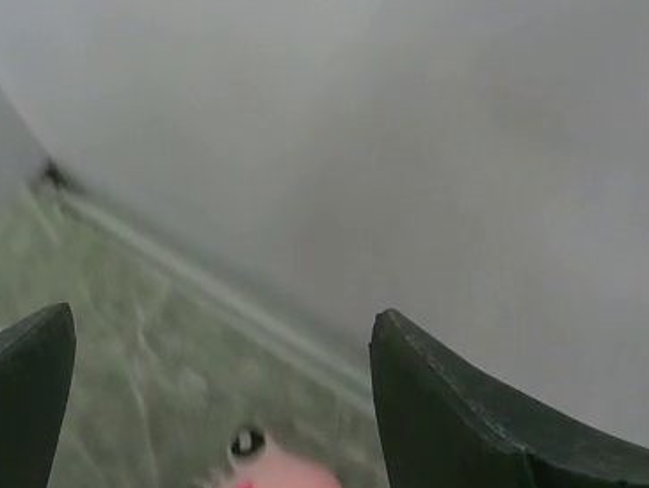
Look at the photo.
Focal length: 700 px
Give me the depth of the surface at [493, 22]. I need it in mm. 243 mm.
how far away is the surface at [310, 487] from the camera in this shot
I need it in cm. 46.6 cm.
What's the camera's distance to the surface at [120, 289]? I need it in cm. 64.6 cm.
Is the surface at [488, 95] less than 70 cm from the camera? Yep.
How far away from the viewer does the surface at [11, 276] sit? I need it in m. 0.664 m.
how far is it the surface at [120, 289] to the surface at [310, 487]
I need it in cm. 28.3 cm.
